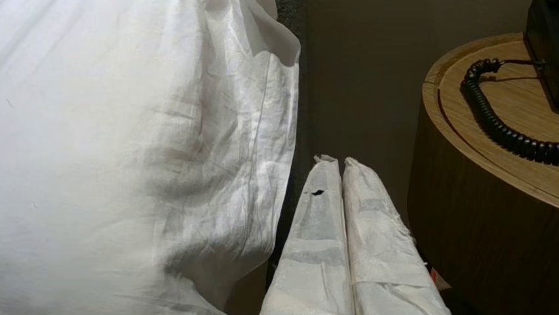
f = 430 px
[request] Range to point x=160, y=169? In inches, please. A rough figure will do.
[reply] Roughly 12 inches.
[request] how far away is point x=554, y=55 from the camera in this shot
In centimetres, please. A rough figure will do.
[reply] Roughly 42 centimetres from the viewpoint.
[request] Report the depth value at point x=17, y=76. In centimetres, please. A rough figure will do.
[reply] 33 centimetres.
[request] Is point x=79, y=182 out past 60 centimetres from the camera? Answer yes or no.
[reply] No
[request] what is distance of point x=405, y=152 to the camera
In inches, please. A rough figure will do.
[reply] 32 inches, roughly.
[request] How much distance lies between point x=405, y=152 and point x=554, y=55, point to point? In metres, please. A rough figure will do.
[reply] Straight line: 0.41 metres.
